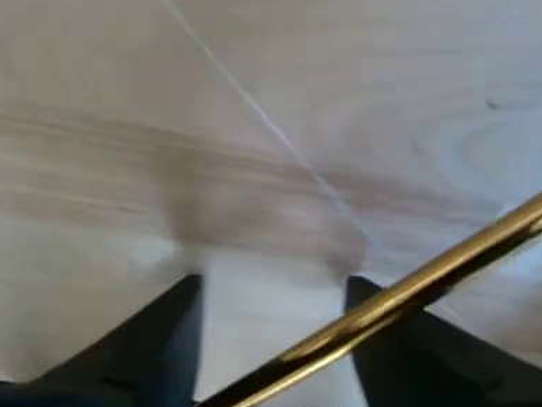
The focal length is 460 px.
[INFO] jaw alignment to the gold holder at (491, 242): Right 0.034 meters and up 0.024 meters
